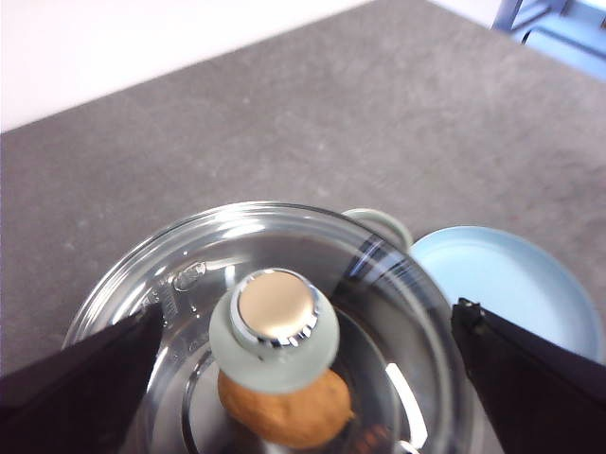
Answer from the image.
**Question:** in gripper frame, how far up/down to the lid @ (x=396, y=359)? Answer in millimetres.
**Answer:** Down by 128mm.

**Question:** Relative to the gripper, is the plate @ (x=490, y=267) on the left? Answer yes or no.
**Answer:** No.

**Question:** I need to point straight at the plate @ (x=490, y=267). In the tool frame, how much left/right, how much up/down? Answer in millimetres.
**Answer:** Right by 204mm / down by 141mm.

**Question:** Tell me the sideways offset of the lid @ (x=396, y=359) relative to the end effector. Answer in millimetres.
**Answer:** Right by 62mm.

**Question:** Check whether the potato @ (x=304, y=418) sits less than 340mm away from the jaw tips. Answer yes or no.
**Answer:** Yes.

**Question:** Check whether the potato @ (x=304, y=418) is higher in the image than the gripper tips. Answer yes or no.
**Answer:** No.

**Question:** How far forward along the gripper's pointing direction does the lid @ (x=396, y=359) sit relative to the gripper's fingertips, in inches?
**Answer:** 5.7in.

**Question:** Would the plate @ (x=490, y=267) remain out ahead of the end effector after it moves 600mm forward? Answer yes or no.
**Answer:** No.

